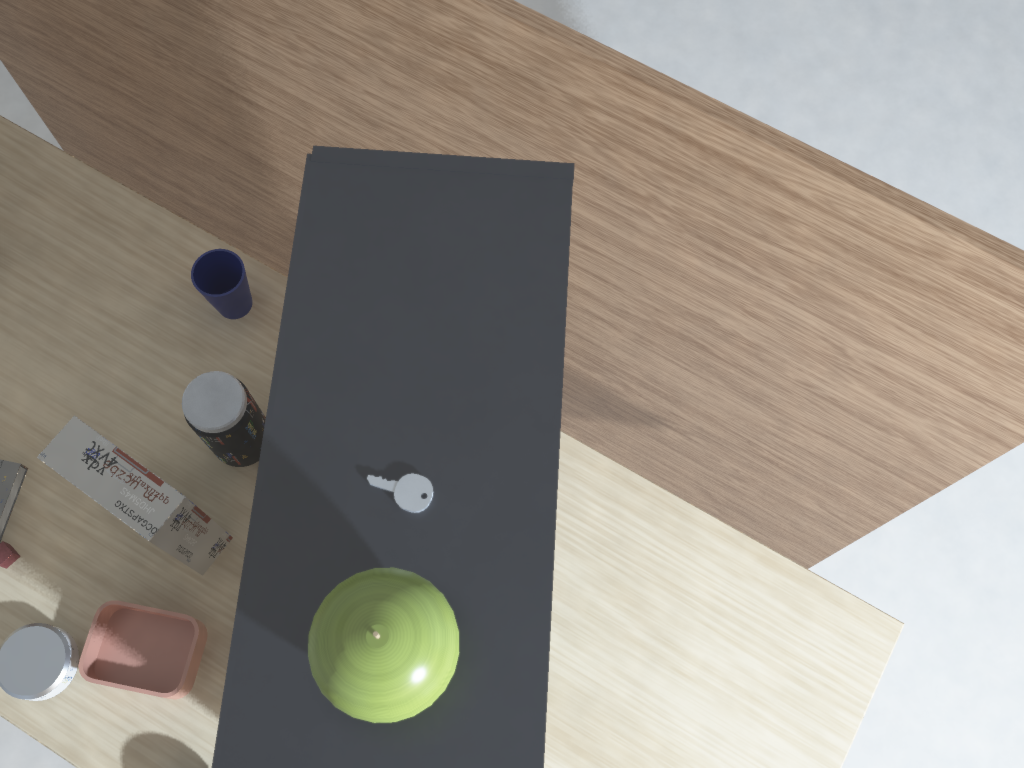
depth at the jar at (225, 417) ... 45.0 in
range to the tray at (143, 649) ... 47.1 in
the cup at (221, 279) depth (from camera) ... 52.5 in
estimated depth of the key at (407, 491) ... 24.3 in
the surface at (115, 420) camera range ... 51.0 in
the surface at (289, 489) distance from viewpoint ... 24.4 in
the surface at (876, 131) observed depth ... 97.7 in
